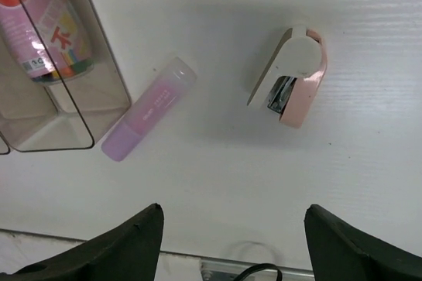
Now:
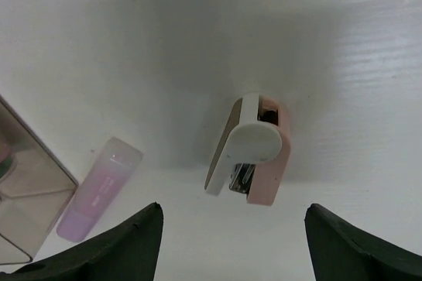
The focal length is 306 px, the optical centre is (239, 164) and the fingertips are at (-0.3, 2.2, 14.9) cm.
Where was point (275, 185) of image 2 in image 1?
[307, 104]
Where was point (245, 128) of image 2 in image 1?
[296, 41]
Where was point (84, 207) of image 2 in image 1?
[135, 120]
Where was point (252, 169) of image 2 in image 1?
[292, 86]
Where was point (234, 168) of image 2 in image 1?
[278, 82]
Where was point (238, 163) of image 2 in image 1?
[282, 76]
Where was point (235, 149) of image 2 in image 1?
[283, 61]
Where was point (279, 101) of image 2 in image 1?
[320, 33]
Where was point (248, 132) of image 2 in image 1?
[297, 45]
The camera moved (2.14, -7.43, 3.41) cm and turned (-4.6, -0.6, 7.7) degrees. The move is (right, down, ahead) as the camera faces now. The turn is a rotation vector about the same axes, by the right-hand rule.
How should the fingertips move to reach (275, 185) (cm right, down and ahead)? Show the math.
Same point in image 1: (307, 104)
Lens distortion: small
Corrected for the turn = (307, 104) rotated by (4.6, 0.6, -7.7) degrees = (301, 69)
Shift in y = 69 - 185 = -116 px
Pixels from centre = 69 - 164 = -95 px
Depth = (focal length * move down - pixels from centre * move ahead) / shift = (306 * (-7.43) - (-95) * 3.41) / (-116) = (-2273.58 - (-323.95)) / (-116) = -1949.63 / (-116) = 16.8 cm
Right of the camera = (x - centre x) * depth / focal length = (275 - 239) * 16.8 / 306 = 2.0 cm
Down from the camera = (y - centre y) * depth / focal length = (185 - 164) * 16.8 / 306 = 1.2 cm
Offset = (right, down, depth) - fingertips = (2.0, 1.2, 16.8) - (-0.3, 2.2, 14.9) = (2.3, -1.0, 1.9) cm
Would closing now pinch that exact spot? no
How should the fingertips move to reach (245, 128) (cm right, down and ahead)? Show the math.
Same point in image 1: (296, 41)
Lens distortion: small
Corrected for the turn = (296, 41) rotated by (4.6, 0.6, -7.7) degrees = (282, 4)
Shift in y = 4 - 128 = -124 px
Pixels from centre = 4 - 164 = -160 px
Depth = (focal length * move down - pixels from centre * move ahead) / shift = (306 * (-7.43) - (-160) * 3.41) / (-124) = (-2273.58 - (-545.6)) / (-124) = -1727.98 / (-124) = 13.9 cm
Right of the camera = (x - centre x) * depth / focal length = (245 - 239) * 13.9 / 306 = 0.3 cm
Down from the camera = (y - centre y) * depth / focal length = (128 - 164) * 13.9 / 306 = -1.6 cm
Offset = (right, down, depth) - fingertips = (0.3, -1.6, 13.9) - (-0.3, 2.2, 14.9) = (0.6, -3.8, -1.0) cm
Would closing now pinch that exact spot? no
